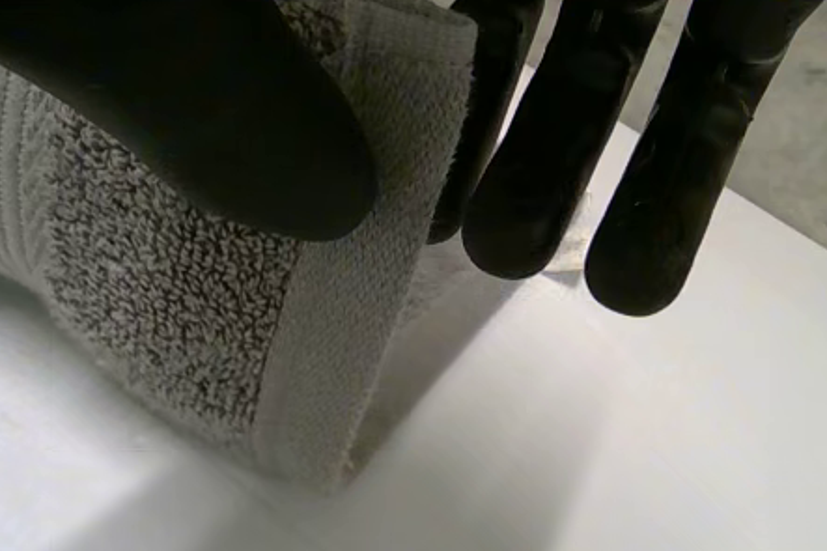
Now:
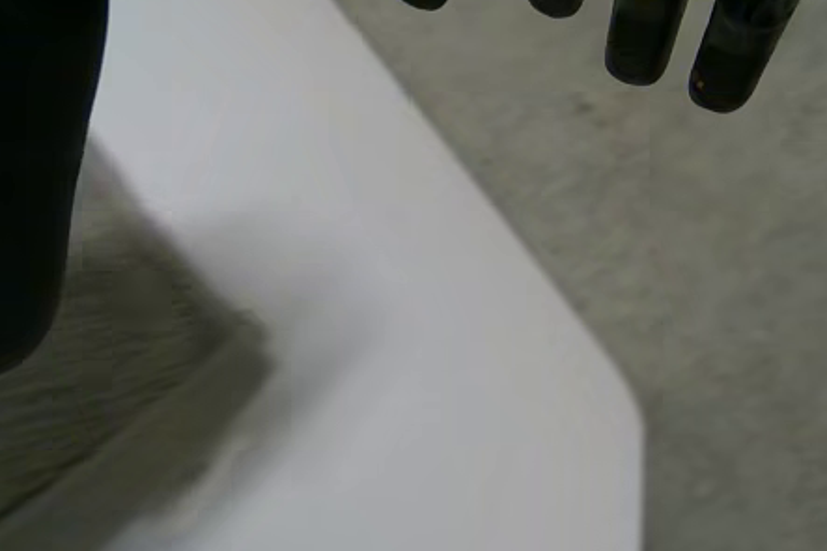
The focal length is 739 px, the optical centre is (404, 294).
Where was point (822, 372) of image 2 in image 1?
out of view
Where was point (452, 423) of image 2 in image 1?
[808, 392]
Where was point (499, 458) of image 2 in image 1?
out of view
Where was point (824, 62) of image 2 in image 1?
out of view
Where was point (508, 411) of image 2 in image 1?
out of view
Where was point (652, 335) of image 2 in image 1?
out of view
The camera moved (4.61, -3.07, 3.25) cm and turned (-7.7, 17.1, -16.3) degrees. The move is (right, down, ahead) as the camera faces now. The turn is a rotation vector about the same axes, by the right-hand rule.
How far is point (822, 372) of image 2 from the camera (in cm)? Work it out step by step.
Same point in image 1: out of view, so can't triangulate
Depth by eye ~ 60.5 cm
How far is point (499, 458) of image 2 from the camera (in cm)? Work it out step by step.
Same point in image 1: out of view, so can't triangulate
Depth by eye ~ 39.3 cm
